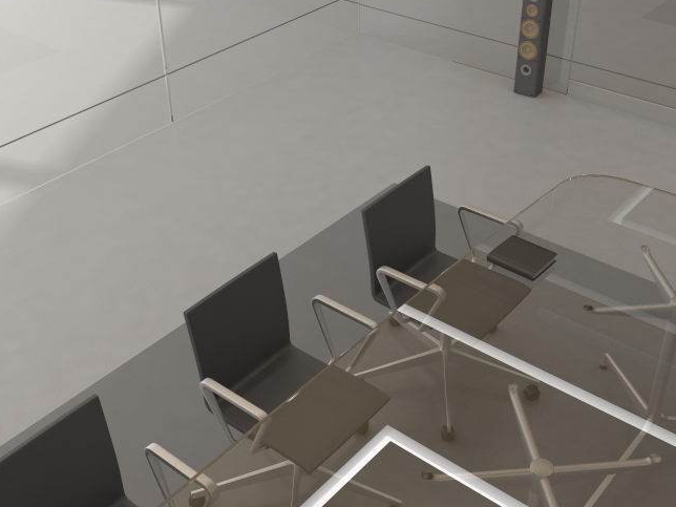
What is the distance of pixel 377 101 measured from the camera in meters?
5.94

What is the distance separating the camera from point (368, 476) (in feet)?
8.11

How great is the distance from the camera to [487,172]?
518 centimetres

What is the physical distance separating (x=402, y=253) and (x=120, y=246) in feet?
5.47

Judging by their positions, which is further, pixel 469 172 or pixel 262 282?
pixel 469 172

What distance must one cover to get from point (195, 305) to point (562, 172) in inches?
113

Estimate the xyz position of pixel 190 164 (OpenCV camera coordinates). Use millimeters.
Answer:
(-846, -512, 5300)

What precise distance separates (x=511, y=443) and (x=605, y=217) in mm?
1230

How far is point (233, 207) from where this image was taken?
492 centimetres

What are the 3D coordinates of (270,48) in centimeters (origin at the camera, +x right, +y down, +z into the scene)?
(-45, -137, 618)

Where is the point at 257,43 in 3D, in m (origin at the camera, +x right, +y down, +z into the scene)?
(-0.53, -1.38, 6.06)

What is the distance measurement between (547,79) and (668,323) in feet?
11.0

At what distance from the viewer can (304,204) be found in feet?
16.2

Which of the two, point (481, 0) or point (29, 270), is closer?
point (29, 270)

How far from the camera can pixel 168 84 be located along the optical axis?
220 inches

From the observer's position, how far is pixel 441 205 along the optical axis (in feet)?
16.1

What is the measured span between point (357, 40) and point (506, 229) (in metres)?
3.71

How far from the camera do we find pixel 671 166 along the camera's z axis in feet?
17.1

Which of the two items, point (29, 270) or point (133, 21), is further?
point (133, 21)

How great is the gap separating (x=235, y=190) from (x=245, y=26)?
1408 millimetres

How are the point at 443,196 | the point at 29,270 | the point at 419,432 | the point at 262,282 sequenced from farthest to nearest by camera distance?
1. the point at 443,196
2. the point at 29,270
3. the point at 262,282
4. the point at 419,432

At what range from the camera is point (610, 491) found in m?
2.43

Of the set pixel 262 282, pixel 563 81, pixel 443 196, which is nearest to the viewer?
pixel 262 282
